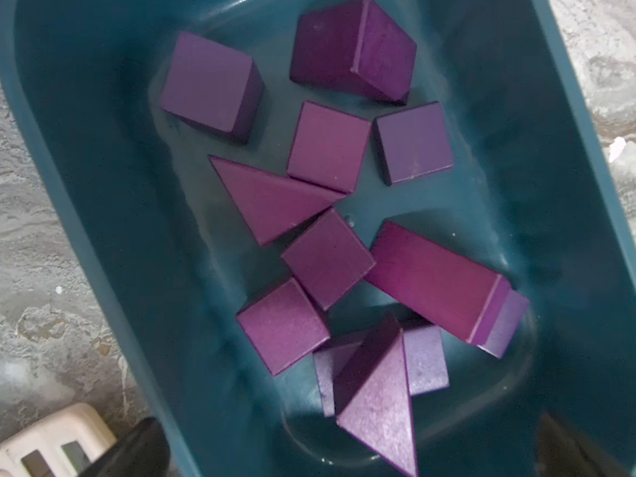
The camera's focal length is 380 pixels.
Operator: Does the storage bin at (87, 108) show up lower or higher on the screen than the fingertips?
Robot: higher
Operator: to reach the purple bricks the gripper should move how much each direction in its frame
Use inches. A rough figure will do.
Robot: left: 2 inches; up: 2 inches; forward: 3 inches
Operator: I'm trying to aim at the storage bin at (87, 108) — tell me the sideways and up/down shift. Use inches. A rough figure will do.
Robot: left: 4 inches; up: 2 inches
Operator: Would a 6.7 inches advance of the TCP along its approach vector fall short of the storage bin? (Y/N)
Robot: N
